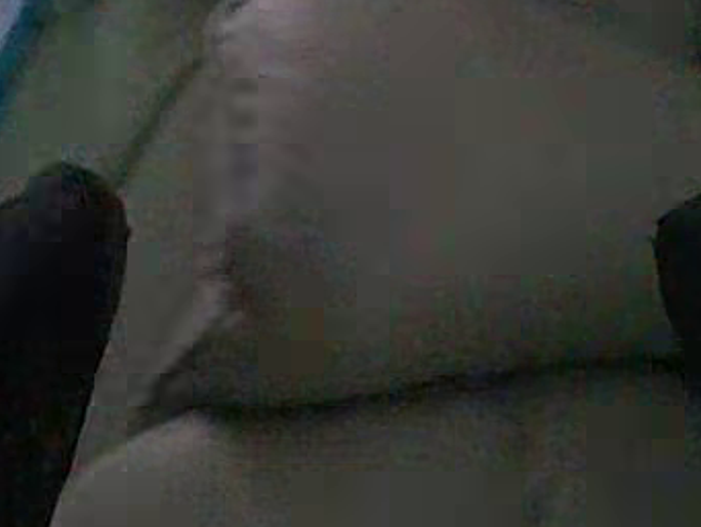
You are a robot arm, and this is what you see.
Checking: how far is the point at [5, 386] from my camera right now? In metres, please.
Somewhere near 0.068 metres.
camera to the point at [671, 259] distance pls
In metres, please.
0.100 metres from the camera.
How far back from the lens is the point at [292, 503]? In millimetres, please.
394 millimetres.
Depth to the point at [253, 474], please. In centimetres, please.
The point at [253, 474] sits about 39.7 centimetres away.
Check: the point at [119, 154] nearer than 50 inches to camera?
Yes.
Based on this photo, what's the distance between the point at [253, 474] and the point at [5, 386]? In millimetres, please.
Somewhere around 341 millimetres.
